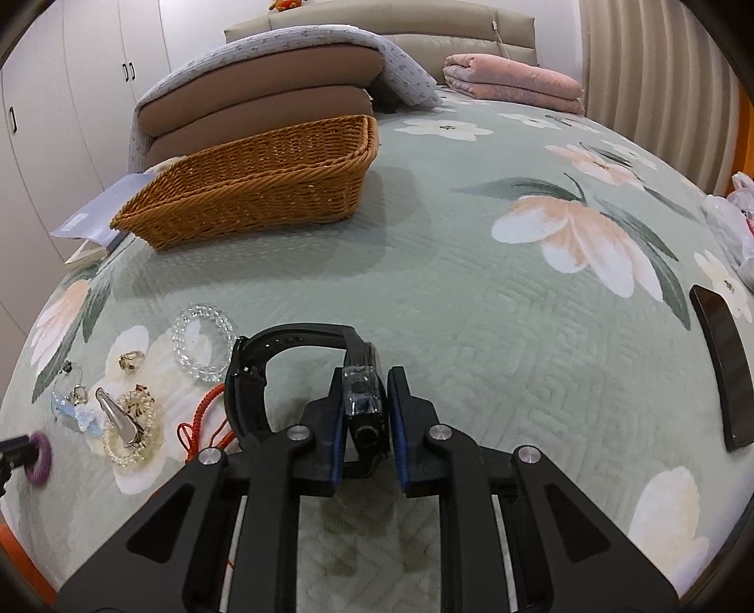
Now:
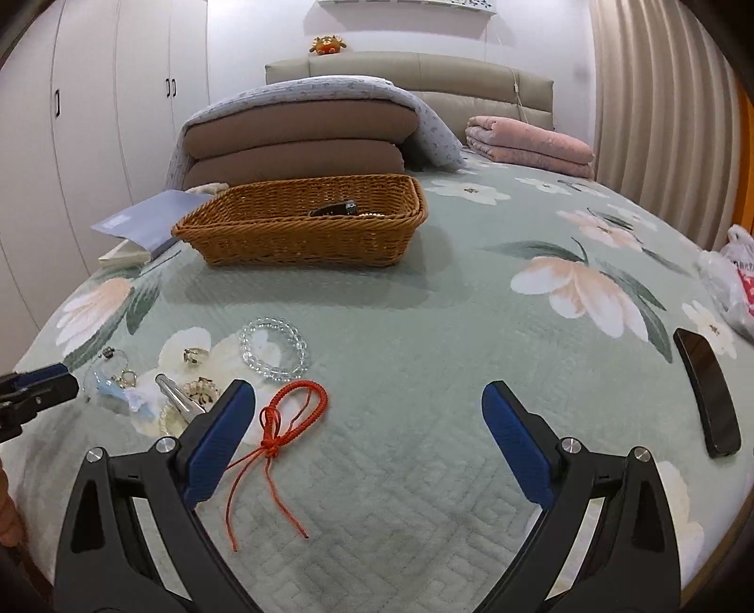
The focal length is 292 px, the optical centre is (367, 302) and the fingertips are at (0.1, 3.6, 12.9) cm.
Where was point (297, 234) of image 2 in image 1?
[225, 201]
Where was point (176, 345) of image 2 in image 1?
[119, 350]
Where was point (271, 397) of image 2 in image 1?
[197, 405]
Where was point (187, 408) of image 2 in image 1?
[121, 425]
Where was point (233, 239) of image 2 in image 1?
[167, 219]
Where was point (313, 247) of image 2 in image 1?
[250, 212]
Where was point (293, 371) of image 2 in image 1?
[221, 369]
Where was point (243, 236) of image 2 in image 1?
[175, 214]
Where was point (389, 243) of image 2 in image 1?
[333, 194]
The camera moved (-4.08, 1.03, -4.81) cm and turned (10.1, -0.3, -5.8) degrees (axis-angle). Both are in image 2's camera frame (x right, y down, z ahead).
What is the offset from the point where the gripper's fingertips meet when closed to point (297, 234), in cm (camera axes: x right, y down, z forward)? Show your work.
Same point in image 1: (225, 201)
Lens distortion: too large to triangulate
Estimated depth ≈ 27.4 cm
Right of the camera ≈ -6.9 cm
Down from the camera ≈ -6.6 cm
Offset = (right, down, depth) − fingertips = (-6.9, -6.6, 27.4) − (0.1, 3.6, 12.9) = (-7.0, -10.2, 14.5) cm
Between the fingers? no
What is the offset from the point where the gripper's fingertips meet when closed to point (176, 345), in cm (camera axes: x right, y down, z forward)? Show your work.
Same point in image 1: (119, 350)
Lens distortion: too large to triangulate
Estimated depth ≈ 21.3 cm
Right of the camera ≈ -16.7 cm
Down from the camera ≈ 3.8 cm
Offset = (right, down, depth) − fingertips = (-16.7, 3.8, 21.3) − (0.1, 3.6, 12.9) = (-16.8, 0.2, 8.4) cm
Between the fingers? no
